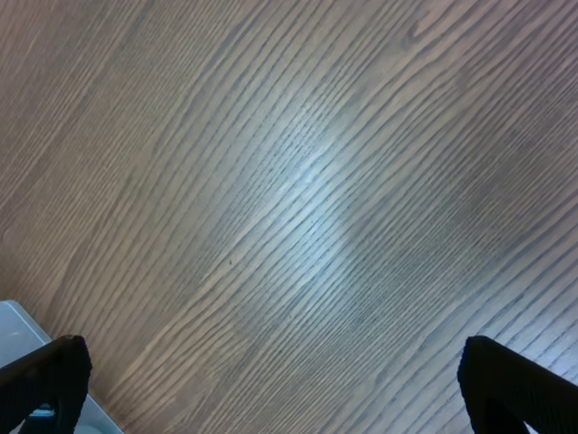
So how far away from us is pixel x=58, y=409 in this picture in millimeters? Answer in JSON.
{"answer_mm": 81}

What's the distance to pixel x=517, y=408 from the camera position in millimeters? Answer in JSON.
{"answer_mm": 77}

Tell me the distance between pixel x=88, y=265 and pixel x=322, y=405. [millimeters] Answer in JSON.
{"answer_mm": 268}

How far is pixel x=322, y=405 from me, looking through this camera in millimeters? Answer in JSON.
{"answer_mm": 344}

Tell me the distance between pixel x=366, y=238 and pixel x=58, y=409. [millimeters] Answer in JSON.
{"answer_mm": 268}

